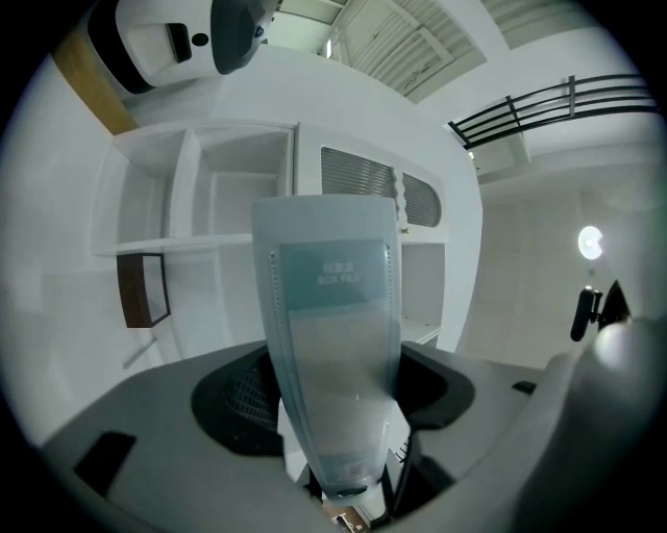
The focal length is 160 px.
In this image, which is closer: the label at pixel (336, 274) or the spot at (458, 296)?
The label at pixel (336, 274) is nearer the lens.

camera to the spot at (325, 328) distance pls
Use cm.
About 7.8 cm from the camera.

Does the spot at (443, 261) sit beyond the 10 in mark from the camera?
yes

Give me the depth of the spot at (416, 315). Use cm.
74.9 cm.

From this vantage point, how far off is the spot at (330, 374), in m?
Depth: 0.078 m.

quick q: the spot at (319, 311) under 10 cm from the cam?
yes

